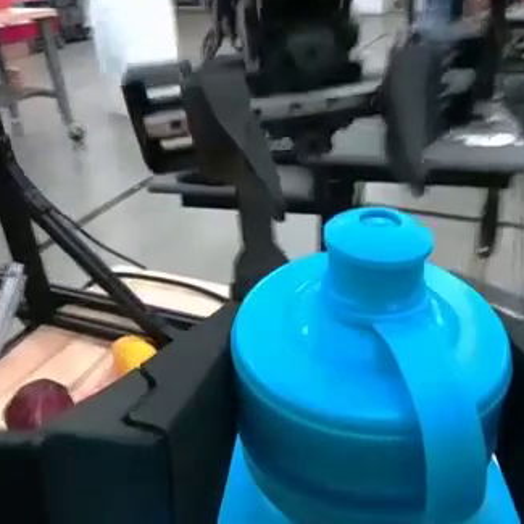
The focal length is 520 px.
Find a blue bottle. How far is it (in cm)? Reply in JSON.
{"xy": [374, 361], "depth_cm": 7.9}
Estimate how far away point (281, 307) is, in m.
0.090
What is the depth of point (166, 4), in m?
3.706
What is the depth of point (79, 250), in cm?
70.9
